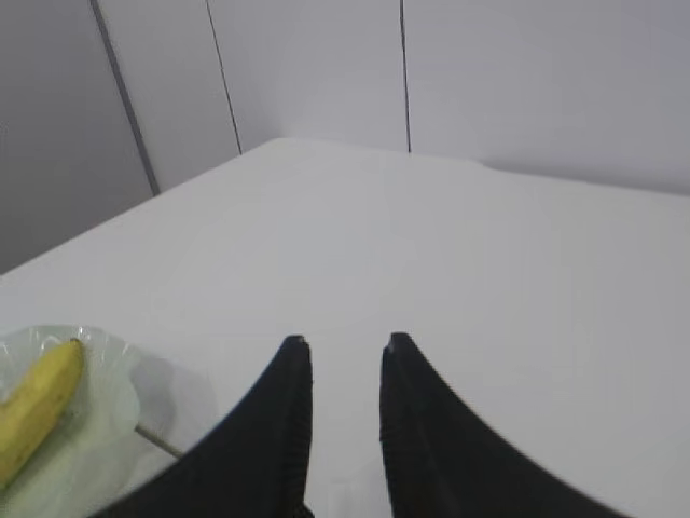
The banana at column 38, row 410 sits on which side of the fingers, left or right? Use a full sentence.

In the photo, the banana at column 38, row 410 is found to the left of the gripper.

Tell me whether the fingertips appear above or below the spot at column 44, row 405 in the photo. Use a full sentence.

The fingertips appear above the spot at column 44, row 405 in the photo.

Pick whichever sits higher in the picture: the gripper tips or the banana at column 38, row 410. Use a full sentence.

In the picture, the gripper tips appear higher than the banana at column 38, row 410.

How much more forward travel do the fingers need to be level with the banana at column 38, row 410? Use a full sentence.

The approach-axis offset between the TCP and the banana at column 38, row 410 is 0.229 metres.

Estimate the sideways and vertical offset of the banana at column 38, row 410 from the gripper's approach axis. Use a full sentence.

To center the banana at column 38, row 410 on the tool axis, the gripper moves 0.233 metres to the left and 0.221 metres down.

